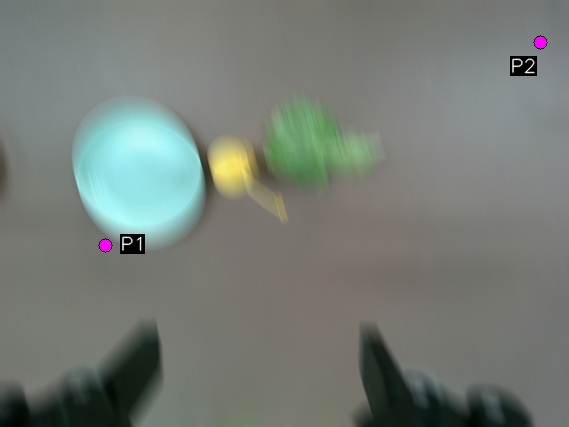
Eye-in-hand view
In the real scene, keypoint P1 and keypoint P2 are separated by 749 mm, point to point.
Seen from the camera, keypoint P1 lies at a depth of 576 mm.
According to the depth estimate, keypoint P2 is 504 mm from the camera.
